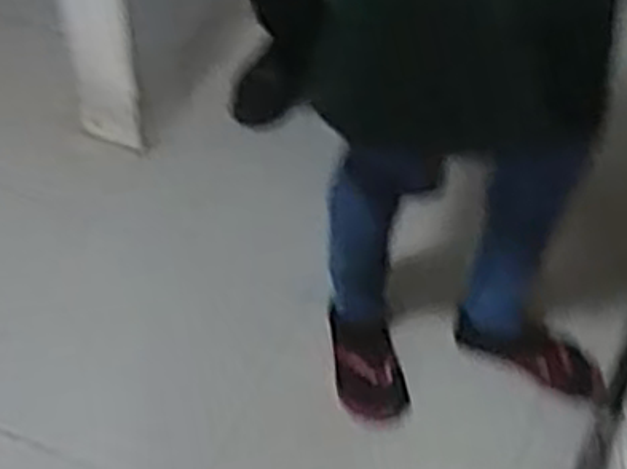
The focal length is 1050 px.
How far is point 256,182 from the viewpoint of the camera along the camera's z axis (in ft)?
6.32

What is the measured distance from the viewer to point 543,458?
1.49 m

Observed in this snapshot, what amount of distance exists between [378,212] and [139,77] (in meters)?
0.72

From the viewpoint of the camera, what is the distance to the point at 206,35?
193.3 cm

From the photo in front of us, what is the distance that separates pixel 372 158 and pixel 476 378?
39.5 cm

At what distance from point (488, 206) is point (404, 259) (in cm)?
17.5

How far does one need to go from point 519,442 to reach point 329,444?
278 mm

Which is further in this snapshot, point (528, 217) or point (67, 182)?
point (67, 182)

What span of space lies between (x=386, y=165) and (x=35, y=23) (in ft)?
3.24

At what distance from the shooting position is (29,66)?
6.935 ft

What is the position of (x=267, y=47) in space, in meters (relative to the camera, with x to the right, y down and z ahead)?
(-0.083, -0.340, 1.917)

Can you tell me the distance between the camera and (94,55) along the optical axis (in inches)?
79.71

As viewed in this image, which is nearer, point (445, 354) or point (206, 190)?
point (445, 354)

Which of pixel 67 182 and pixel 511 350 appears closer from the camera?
pixel 511 350

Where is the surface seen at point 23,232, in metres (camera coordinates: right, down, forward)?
(-0.518, -0.005, 1.932)

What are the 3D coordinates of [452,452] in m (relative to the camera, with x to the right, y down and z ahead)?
(0.202, 0.316, 1.523)

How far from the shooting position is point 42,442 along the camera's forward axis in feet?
5.18

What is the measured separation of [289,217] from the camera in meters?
1.87

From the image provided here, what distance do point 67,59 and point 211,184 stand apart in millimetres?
392

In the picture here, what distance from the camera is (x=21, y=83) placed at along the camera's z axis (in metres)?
2.11

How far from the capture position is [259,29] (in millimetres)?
1912
